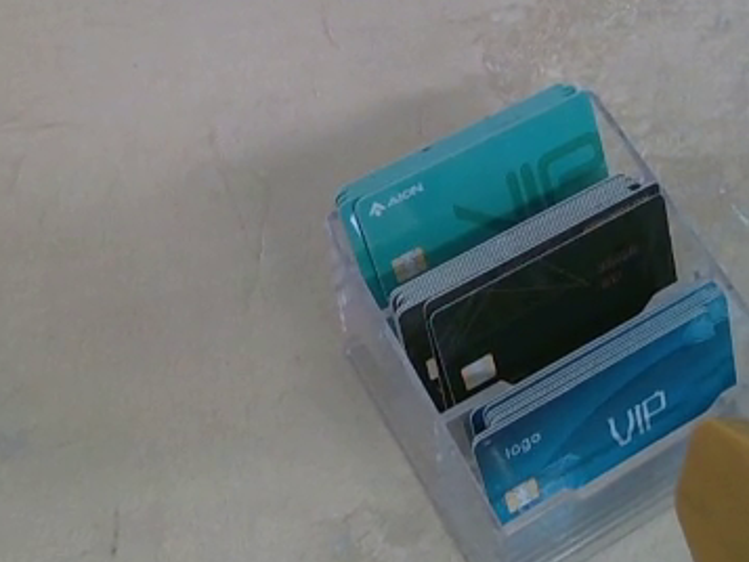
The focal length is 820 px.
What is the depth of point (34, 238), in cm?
32.6
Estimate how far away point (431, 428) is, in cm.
23.8
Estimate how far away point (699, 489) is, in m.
0.09
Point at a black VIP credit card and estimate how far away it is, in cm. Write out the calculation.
Position in the image: (571, 273)
Edge pixels: (412, 359), (666, 224)
Apparent size = sqrt((666 - 412)**2 + (359 - 224)**2) = 288 px
True size ~ 9.1 cm
Distance = focal length * true size / apparent size = 820 * 9.1 / 288 = 25.9 cm
